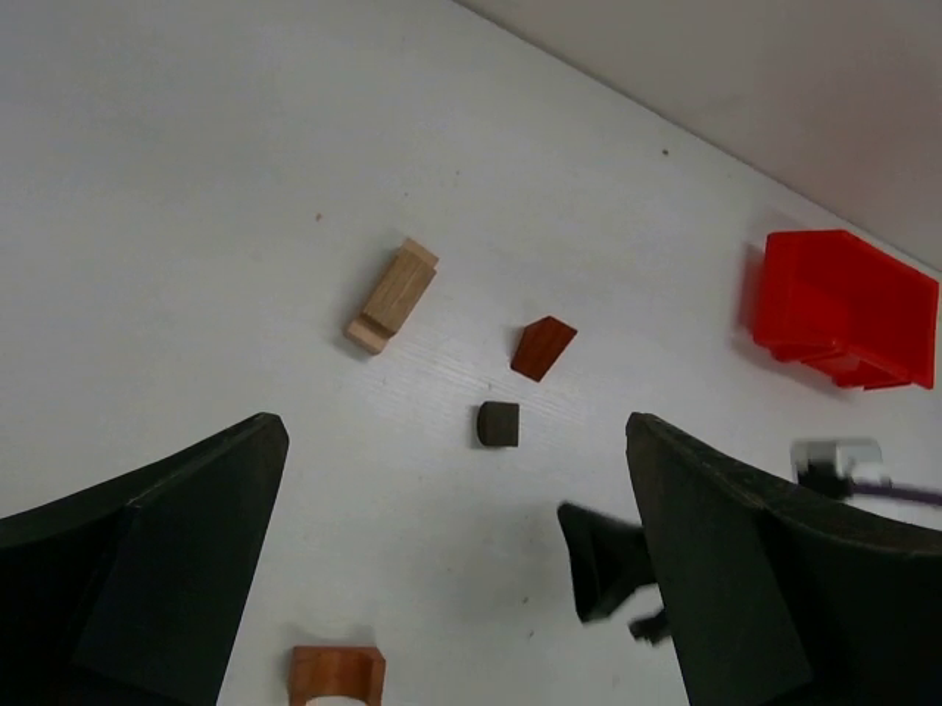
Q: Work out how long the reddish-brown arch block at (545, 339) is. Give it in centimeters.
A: 5.5cm
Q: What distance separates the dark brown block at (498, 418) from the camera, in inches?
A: 18.0in
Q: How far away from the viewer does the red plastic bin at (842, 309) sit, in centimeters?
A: 63.4cm
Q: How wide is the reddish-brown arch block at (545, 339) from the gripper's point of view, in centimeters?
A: 3.4cm
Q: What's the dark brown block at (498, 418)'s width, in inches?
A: 1.3in
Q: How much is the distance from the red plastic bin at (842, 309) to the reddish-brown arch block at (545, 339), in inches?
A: 15.3in
